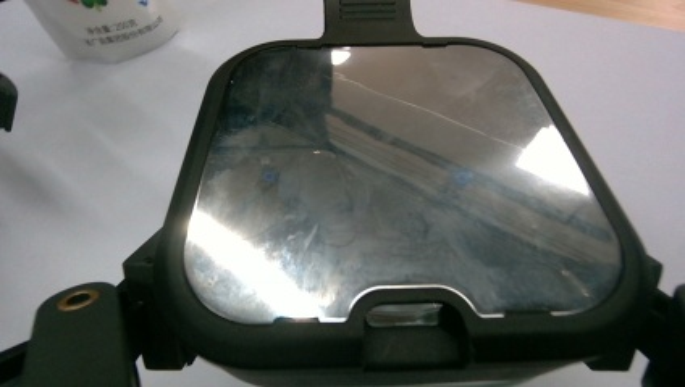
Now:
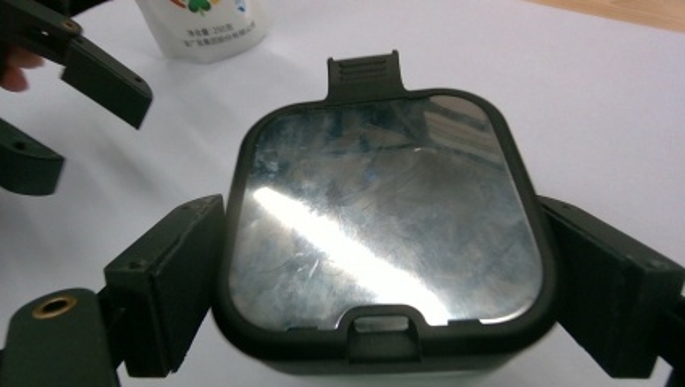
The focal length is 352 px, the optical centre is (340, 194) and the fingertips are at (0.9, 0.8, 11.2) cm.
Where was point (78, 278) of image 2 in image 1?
out of view
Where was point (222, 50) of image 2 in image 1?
[129, 48]
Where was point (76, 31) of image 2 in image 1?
out of view
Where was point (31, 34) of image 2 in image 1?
out of view
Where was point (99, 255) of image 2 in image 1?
out of view
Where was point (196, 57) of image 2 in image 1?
[101, 56]
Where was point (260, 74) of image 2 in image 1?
[174, 72]
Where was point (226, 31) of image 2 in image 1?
[130, 27]
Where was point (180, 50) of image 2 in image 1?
[82, 50]
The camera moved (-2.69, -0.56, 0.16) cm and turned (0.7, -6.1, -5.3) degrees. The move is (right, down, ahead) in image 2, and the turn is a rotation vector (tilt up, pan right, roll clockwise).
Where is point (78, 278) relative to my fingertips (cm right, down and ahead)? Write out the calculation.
Match in image 1: out of view, so can't triangulate
Estimated depth ≈ 18.5 cm
Right of the camera ≈ -14.0 cm
Down from the camera ≈ 4.5 cm
From the fingertips = (right, down, depth) − fingertips = (-14.0, 4.5, 18.5) − (0.9, 0.8, 11.2) = (-14.9, 3.7, 7.3) cm
Between the fingers? no
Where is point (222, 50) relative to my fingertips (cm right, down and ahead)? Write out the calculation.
Match in image 1: (129, 48)
Lens distortion: small
Without the rotation = (129, 48) rotated by (-0.7, 6.1, 5.3) degrees = (191, 44)
Shift in x = 191 − 222 = -31 px
Pixels from centre = 191 − 340 = -149 px
Depth = (focal length × move right − pixels from centre × move ahead) / shift = (352 × (-2.69) − (-149) × 0.16) / (-31) = (-946.88 − (-23.84)) / (-31) = -923.04 / (-31) = 29.8 cm
Right of the camera ≈ -10.1 cm
Down from the camera ≈ -12.3 cm
From the fingertips = (right, down, depth) − fingertips = (-10.1, -12.3, 29.8) − (0.9, 0.8, 11.2) = (-11.0, -13.1, 18.6) cm
Between the fingers? no
